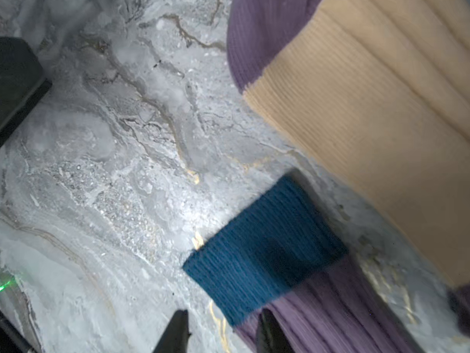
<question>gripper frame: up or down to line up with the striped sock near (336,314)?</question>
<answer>Down.</answer>
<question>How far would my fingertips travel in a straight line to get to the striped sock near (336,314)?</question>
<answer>0.059 meters.</answer>
